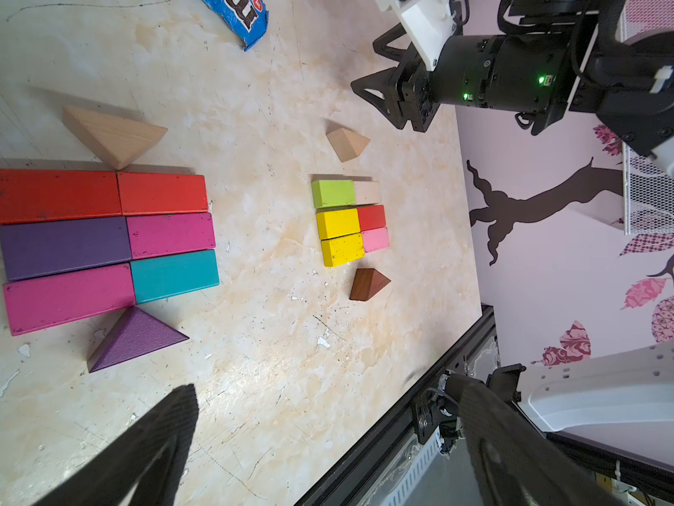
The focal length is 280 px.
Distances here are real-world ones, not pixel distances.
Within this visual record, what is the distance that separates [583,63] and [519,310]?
0.62 m

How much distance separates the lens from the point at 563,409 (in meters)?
0.36

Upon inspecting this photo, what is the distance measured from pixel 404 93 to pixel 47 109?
0.29 metres

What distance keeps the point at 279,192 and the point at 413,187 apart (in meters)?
0.29

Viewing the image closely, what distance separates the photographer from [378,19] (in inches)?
17.50

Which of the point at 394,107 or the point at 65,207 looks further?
the point at 394,107

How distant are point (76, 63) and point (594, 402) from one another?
564 millimetres

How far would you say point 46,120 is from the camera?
17.1 centimetres

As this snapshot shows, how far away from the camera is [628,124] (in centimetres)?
21.4

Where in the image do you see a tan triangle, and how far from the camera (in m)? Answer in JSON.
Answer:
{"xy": [115, 133], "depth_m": 0.174}

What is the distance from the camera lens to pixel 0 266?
157 millimetres

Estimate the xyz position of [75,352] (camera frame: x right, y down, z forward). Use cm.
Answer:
(-17.1, 6.1, 18.0)

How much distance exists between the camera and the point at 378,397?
405 millimetres

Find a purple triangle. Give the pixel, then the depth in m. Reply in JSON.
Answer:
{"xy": [135, 337], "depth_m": 0.179}

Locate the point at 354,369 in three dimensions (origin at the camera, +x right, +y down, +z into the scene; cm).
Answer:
(2.1, 13.9, 37.2)

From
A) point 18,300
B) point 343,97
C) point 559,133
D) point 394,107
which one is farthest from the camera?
point 559,133

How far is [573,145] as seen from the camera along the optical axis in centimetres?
59.7

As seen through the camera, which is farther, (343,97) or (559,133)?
(559,133)

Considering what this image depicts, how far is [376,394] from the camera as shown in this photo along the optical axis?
1.319 feet
